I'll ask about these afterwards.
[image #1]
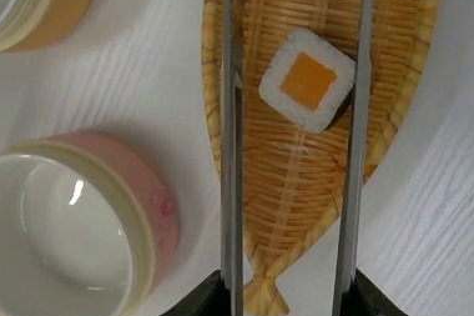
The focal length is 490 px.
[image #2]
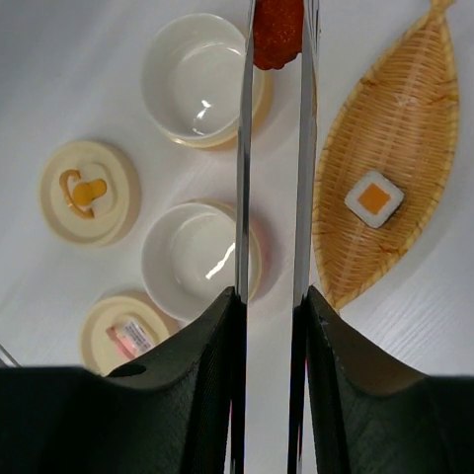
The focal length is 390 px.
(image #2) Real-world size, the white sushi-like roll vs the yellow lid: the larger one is the yellow lid.
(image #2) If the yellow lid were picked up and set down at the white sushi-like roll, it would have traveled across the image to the right.
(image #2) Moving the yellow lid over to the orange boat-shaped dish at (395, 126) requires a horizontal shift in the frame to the right.
